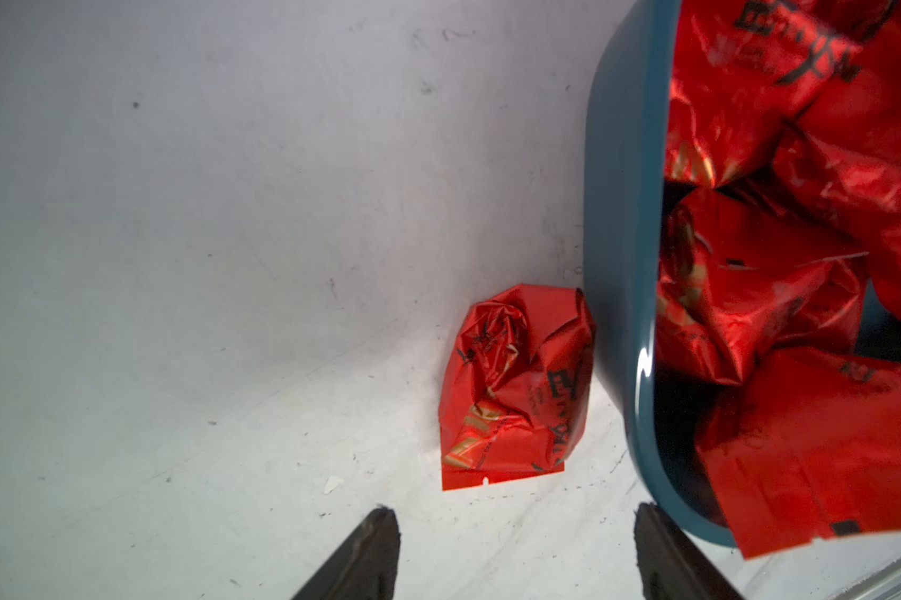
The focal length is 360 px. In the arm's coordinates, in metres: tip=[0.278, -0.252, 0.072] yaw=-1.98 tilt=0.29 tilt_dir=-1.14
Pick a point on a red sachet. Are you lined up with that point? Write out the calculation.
Red sachet: at (516, 384)
Spot straight below the gripper: (482, 457)
Gap right in the image ≈ 0.010 m
Gap up in the image ≈ 0.026 m
Image right, in the arm's axes = (cos(yaw), sin(yaw)) = (cos(-1.98), sin(-1.98)) = (-0.398, -0.917)
Image up, in the arm's axes = (-sin(yaw), cos(yaw)) = (0.917, -0.398)
Move = gap right × image right + gap up × image up = 0.010 × (-0.398, -0.917) + 0.026 × (0.917, -0.398) = (0.020, -0.020) m
New position = tip + move = (0.278, -0.252) + (0.020, -0.020) = (0.298, -0.272) m
Length of the move = √(0.020² + (-0.020)²) = 0.028 m
Lined up (within 0.02 m)? 0.028 ≥ 0.02, so no
